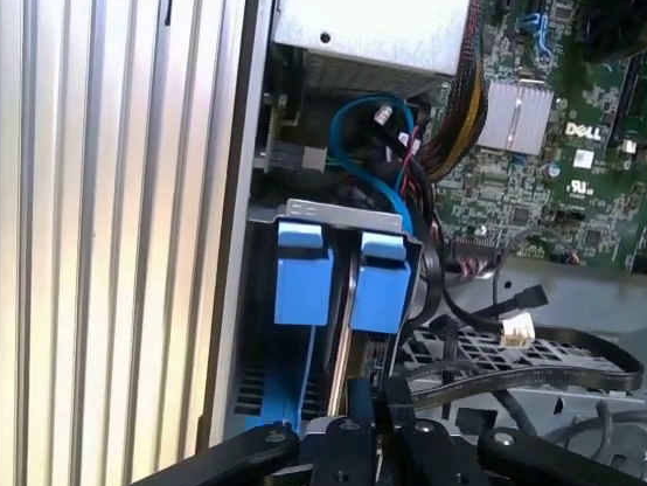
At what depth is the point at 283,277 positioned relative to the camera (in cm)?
17.4

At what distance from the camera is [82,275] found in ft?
1.069

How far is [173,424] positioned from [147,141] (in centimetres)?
21.1

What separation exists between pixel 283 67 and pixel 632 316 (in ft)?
1.096

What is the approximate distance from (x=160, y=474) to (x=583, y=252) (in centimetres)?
32.3

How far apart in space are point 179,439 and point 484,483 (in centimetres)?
32.7

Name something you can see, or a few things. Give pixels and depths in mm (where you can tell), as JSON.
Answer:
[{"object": "power supply", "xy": [374, 16], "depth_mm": 150}, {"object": "blue cable", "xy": [368, 144]}, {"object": "grey sheet-metal drive cage", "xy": [317, 213], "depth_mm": 171}, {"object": "white plug", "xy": [520, 330], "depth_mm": 296}, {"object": "perforated cage", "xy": [491, 360], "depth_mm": 288}]

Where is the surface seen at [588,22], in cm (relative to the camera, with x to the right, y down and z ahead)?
(15.9, -13.2, 27.2)

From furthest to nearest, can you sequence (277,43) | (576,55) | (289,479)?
(576,55) > (277,43) > (289,479)

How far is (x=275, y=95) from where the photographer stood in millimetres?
178

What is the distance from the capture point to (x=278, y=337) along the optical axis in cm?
32.1

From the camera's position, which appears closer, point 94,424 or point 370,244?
point 370,244

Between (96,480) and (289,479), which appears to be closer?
(289,479)

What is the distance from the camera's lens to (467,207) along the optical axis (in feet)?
1.023

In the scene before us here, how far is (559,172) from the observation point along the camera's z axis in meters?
0.310

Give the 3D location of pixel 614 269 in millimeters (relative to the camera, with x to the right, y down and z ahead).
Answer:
(215, 19, 330)

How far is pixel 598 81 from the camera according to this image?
0.298 meters

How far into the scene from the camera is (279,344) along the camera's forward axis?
1.040 feet
